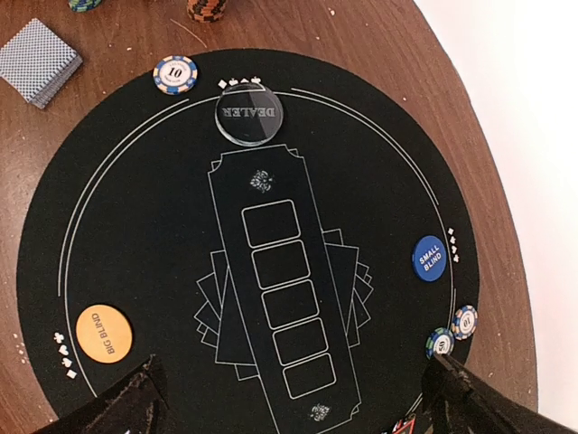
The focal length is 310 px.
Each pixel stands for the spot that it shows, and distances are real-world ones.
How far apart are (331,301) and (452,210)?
0.184 metres

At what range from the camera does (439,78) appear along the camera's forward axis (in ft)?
1.179

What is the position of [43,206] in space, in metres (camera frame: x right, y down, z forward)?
(-0.208, -0.007, 0.197)

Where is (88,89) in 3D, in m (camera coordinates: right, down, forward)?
(-0.187, -0.114, 0.221)

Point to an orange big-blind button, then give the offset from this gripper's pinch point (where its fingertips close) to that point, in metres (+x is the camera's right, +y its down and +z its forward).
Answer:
[103,331], offset (-0.152, 0.038, 0.107)

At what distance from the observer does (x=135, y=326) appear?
0.211 meters

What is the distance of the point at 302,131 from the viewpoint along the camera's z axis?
10.96 inches

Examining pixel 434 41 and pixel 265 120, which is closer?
pixel 265 120

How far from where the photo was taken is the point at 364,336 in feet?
0.889

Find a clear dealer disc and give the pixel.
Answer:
(248, 112)

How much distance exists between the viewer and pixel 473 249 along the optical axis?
13.08 inches

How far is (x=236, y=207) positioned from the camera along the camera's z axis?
25.0 cm

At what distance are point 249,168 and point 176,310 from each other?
132 mm

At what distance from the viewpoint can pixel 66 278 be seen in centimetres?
19.7

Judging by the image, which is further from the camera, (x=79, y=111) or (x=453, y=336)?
(x=453, y=336)

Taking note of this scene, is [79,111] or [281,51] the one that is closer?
[79,111]

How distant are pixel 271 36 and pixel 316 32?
0.056 metres

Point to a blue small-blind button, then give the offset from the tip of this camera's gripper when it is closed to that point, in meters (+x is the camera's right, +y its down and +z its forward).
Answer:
(430, 257), offset (0.144, -0.009, 0.210)

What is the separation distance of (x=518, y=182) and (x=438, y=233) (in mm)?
178

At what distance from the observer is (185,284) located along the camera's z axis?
229 mm
